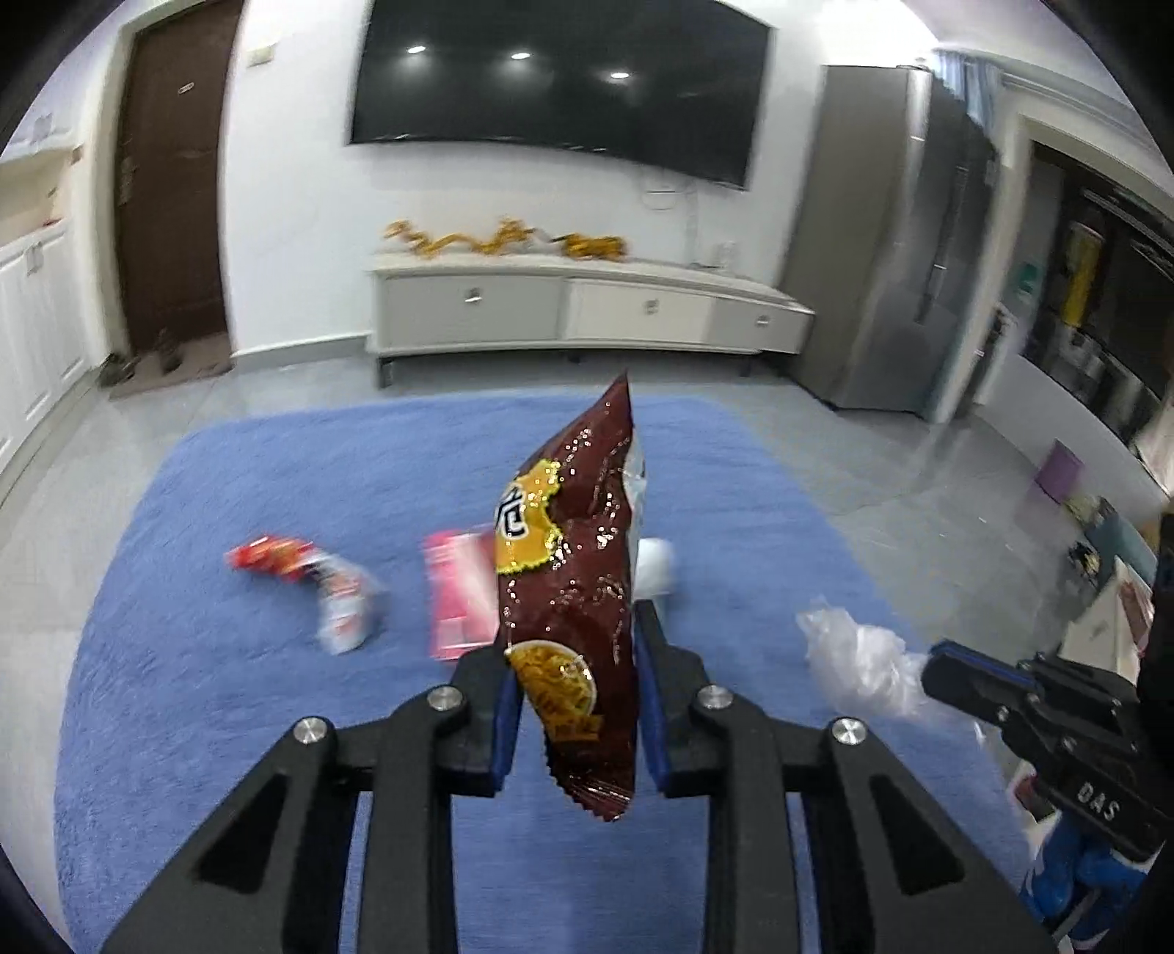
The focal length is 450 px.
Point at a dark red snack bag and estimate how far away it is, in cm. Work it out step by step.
Location: (569, 580)
Edges: (498, 597), (631, 600)
Size in the image = √((631 − 498)² + (600 − 597)²) = 133 px
Real size ≈ 3.0 cm
Depth = focal length × real size / size in the image = 450 × 3.0 / 133 = 10.2 cm
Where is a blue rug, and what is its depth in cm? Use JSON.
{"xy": [221, 698], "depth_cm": 16.3}
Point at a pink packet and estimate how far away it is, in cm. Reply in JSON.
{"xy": [459, 595], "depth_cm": 21.8}
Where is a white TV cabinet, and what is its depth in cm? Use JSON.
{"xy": [573, 309], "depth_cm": 145.8}
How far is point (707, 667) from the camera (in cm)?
23.3
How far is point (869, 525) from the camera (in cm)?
118.8
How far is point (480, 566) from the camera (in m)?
0.23
